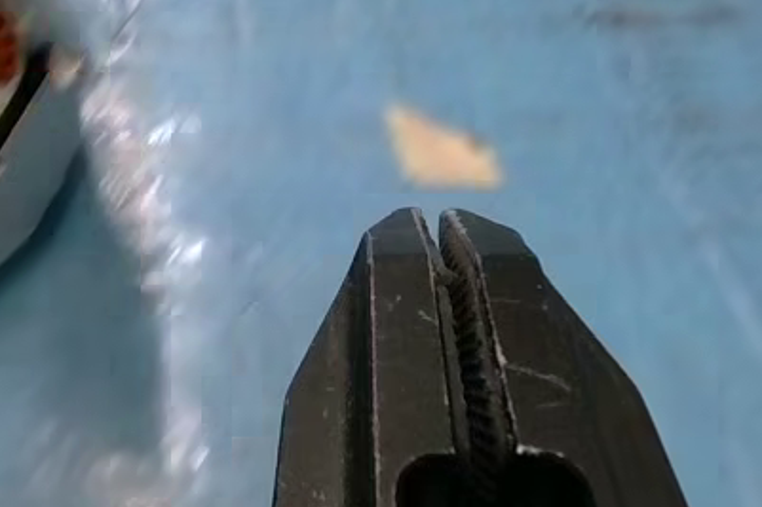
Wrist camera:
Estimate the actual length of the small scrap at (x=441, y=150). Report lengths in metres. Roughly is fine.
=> Somewhere around 0.03 metres.
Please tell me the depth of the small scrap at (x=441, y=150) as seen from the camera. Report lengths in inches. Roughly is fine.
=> Close to 7 inches.
